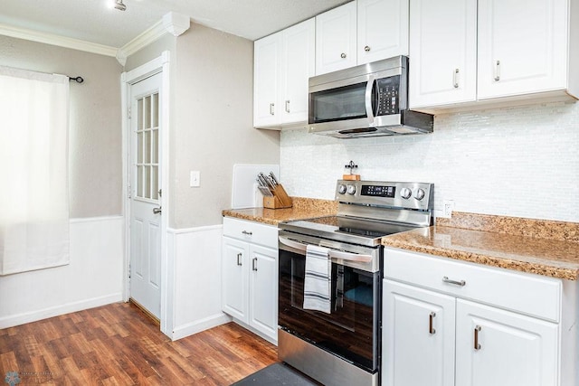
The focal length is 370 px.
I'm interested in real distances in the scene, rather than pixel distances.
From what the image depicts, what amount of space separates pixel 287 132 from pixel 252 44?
2.50 feet

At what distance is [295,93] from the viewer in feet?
8.61

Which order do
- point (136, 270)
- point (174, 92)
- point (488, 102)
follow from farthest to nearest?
point (136, 270)
point (174, 92)
point (488, 102)

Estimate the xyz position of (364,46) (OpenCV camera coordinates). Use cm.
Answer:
(44, -87, 218)

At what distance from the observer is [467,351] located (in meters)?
1.51

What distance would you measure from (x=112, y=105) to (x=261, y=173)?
1.49 m

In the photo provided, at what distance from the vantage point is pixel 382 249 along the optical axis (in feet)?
5.86

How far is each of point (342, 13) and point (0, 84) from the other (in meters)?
2.51

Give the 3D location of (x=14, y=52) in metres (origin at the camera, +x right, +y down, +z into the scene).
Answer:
(-2.11, -1.07, 2.80)

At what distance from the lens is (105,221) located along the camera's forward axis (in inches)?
129

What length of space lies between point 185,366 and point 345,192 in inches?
60.2

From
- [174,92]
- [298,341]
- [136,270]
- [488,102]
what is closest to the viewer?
[488,102]

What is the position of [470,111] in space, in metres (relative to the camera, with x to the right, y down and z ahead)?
(1.01, -0.45, 2.04)

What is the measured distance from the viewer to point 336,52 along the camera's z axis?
7.68 feet

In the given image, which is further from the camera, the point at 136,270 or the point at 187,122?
the point at 136,270

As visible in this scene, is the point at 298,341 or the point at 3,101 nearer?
the point at 298,341

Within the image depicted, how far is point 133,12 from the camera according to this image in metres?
2.46

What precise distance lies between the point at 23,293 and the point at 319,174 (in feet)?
8.25

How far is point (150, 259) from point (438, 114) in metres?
2.43

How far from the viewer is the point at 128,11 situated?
8.02 ft

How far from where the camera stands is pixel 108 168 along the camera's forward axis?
328cm

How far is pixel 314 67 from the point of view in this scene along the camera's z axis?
2.48 meters

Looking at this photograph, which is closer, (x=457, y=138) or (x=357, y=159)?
(x=457, y=138)
